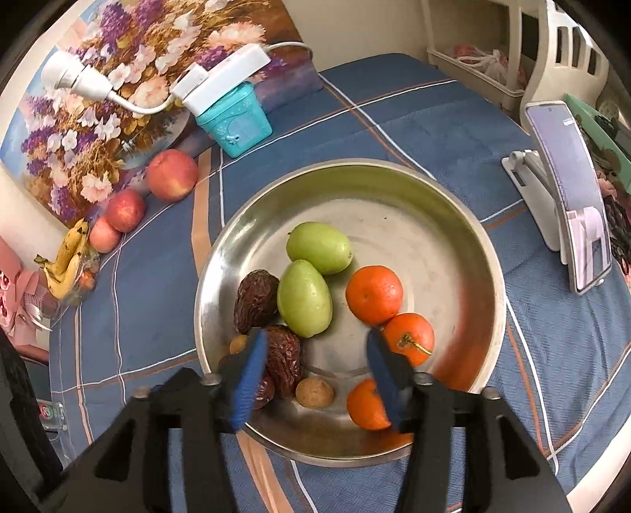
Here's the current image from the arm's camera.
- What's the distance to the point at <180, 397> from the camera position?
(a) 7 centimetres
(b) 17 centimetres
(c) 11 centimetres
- a
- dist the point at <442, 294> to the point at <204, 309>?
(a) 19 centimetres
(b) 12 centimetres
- a
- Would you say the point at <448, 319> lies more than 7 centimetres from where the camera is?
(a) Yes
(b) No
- a
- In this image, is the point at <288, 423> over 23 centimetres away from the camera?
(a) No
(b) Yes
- a
